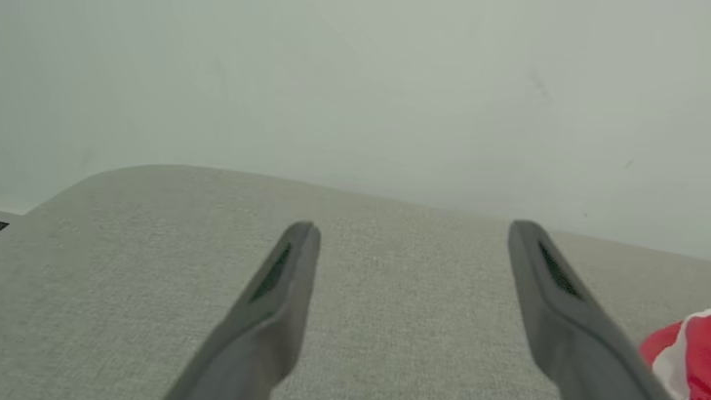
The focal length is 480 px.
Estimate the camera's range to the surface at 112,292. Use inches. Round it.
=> Around 11 inches
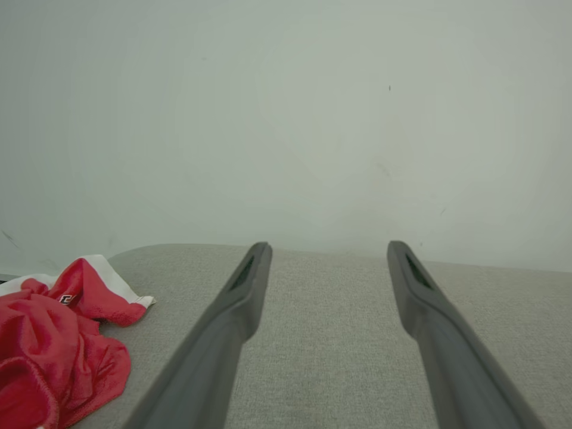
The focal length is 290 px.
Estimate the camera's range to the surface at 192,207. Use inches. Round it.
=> Around 27 inches
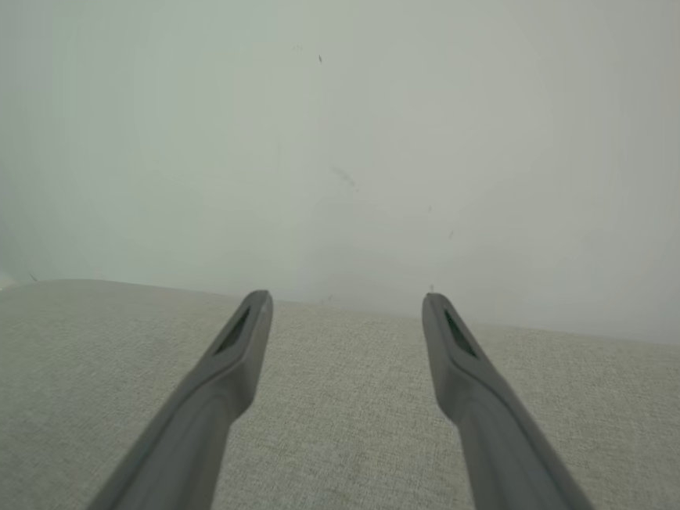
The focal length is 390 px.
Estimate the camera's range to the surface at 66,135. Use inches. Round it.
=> Around 29 inches
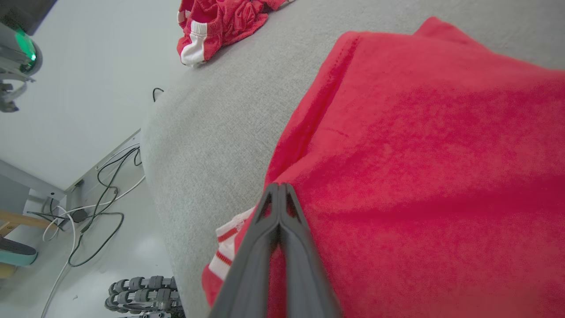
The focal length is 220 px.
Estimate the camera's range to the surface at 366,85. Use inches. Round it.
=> Around 4 inches
